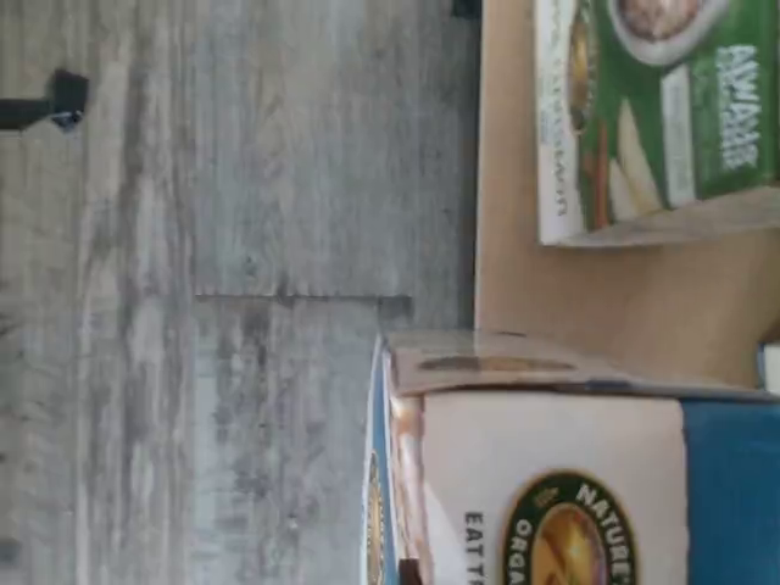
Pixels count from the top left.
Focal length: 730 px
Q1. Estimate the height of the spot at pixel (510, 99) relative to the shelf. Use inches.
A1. 0.0 inches.

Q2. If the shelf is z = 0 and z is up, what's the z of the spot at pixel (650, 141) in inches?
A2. 5.6 inches.

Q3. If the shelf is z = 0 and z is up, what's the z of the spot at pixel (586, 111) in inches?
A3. 3.4 inches.

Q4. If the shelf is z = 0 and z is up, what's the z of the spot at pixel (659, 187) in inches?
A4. 5.8 inches.

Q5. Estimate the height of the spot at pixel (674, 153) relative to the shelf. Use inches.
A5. 6.2 inches.

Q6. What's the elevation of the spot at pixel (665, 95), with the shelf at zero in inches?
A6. 6.1 inches.

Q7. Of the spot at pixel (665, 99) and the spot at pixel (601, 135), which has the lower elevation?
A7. The spot at pixel (601, 135).

